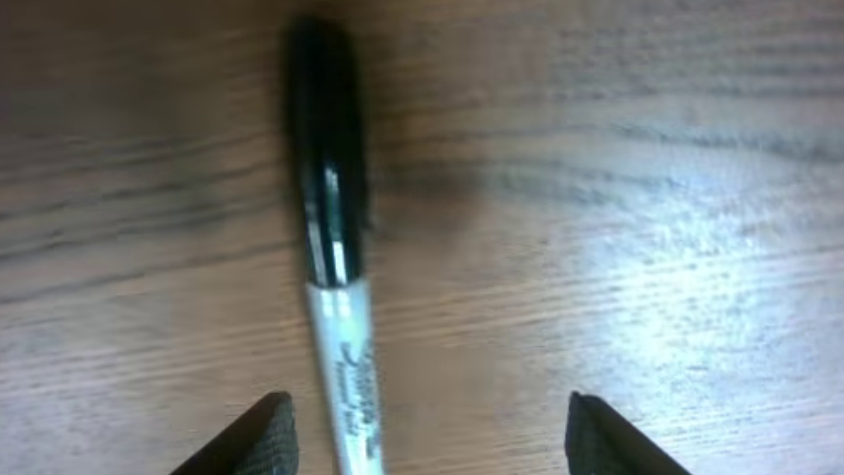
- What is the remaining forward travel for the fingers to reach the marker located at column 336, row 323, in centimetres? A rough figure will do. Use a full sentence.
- The approach-axis offset between the TCP and the marker located at column 336, row 323 is 3 cm.
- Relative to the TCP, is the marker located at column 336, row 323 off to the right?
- No.
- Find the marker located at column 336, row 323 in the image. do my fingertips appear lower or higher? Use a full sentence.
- The fingertips are lower in the image.
